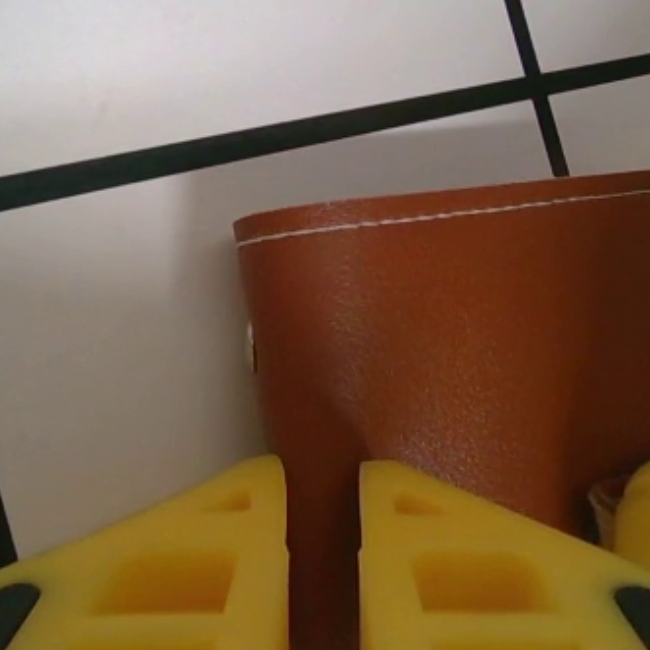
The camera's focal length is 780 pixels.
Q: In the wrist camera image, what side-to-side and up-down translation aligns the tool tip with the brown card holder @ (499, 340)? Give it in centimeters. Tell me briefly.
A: I'd say 2 cm right and 1 cm up.
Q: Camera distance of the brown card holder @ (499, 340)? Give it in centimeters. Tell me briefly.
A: Close to 10 cm.
